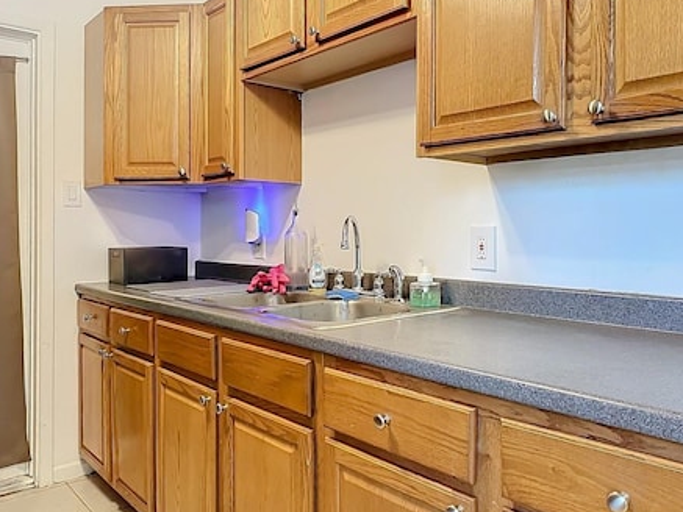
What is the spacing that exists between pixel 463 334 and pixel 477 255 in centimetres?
47

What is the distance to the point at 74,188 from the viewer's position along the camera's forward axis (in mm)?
2614

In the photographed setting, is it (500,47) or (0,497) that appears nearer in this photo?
(500,47)

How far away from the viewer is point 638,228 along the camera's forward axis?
4.55ft

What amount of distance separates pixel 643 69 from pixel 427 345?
2.22ft

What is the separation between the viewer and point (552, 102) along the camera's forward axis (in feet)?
4.01

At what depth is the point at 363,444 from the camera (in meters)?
1.23

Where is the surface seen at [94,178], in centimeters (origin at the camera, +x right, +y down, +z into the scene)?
(-108, -34, 254)

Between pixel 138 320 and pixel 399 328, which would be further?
pixel 138 320

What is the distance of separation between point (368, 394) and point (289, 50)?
1.21 m

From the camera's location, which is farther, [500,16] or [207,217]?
[207,217]

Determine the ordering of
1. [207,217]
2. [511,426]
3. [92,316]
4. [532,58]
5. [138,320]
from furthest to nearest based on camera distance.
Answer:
[207,217], [92,316], [138,320], [532,58], [511,426]

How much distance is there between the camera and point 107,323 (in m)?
2.33

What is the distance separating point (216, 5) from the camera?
2.23m

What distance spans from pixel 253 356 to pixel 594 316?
864 mm

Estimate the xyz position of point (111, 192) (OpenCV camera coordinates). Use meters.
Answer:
(-1.08, -0.30, 2.71)

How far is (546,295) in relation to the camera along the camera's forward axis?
1.54 meters

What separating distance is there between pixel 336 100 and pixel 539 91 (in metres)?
1.08

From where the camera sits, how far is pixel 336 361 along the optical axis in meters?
1.28

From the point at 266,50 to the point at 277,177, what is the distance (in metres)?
0.52

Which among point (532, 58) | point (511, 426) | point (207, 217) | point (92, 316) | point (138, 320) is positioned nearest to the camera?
point (511, 426)

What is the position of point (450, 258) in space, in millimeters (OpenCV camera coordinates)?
(342, 6, 1806)

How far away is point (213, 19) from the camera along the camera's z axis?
2.26 m
